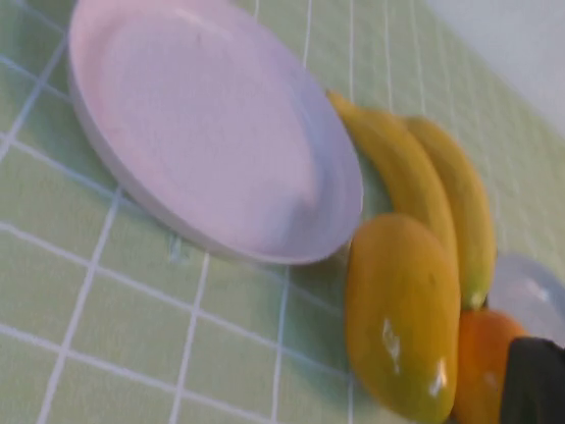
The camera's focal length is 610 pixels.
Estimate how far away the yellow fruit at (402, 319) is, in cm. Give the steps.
Physical span ≈ 5.7 cm
Opposite edges: (345, 317), (457, 321)
Span in pixels = sqrt((457 - 345)^2 + (321 - 317)^2) = 112 px
Distance = focal length * physical span / span in pixels = 610 * 5.7 / 112 = 31.0 cm
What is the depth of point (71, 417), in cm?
21.9
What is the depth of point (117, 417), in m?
0.23
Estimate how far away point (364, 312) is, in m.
0.31
